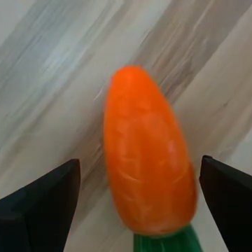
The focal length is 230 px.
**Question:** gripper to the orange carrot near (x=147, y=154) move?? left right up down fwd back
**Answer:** right 0.1 inches, then up 0.6 inches, then back 0.5 inches

